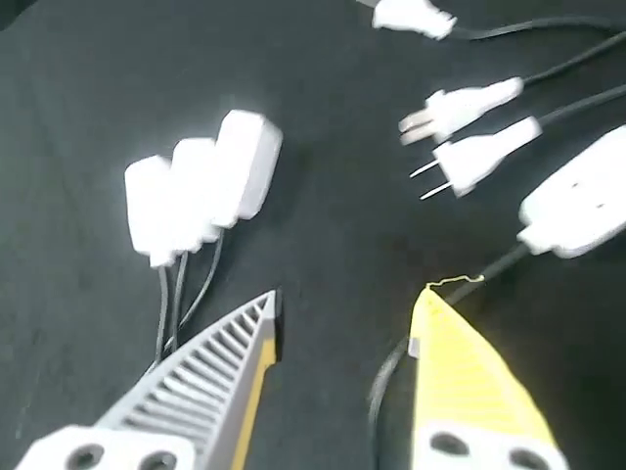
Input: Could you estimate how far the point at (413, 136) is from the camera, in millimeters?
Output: It's roughly 228 mm from the lens.
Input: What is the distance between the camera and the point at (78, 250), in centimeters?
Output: The point at (78, 250) sits about 27.2 cm away.
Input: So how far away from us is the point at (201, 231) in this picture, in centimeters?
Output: Approximately 23.8 cm.
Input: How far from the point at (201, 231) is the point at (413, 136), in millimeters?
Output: My estimate is 121 mm.
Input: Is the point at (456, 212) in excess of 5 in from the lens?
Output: Yes.
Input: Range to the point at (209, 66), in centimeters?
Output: The depth is 28.5 cm.
